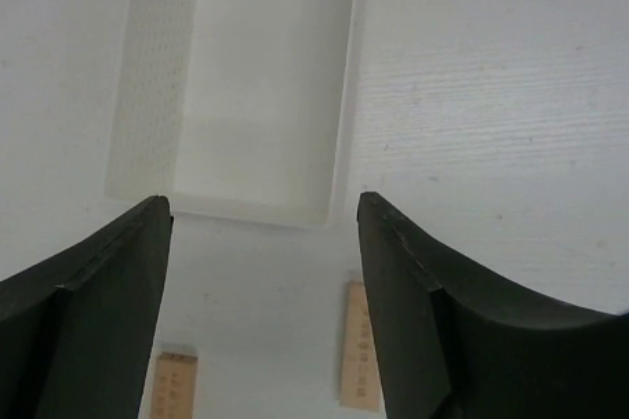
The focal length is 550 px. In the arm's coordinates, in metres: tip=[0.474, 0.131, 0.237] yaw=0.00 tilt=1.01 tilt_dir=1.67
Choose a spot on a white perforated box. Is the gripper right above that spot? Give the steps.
White perforated box: at (232, 91)
Going straight down, the gripper lands at: (329, 206)
Error right in the picture ≈ -0.065 m
Error up in the picture ≈ 0.079 m
Picture right, in the arm's axes = (cos(yaw), sin(yaw)) = (cos(0.00), sin(0.00)) = (1.000, 0.000)
Picture up, in the arm's axes = (-sin(yaw), cos(yaw)) = (0.000, 1.000)
Move = error right · picture right + error up · picture up = -0.065 · (1.000, 0.000) + 0.079 · (0.000, 1.000) = (-0.065, 0.079) m
Goal = tip + move = (0.474, 0.131) + (-0.065, 0.079) = (0.409, 0.210) m
Length of the move = √((-0.065)² + 0.079²) = 0.102 m
Lined up (within 0.02 m)? 0.102 ≥ 0.02, so no
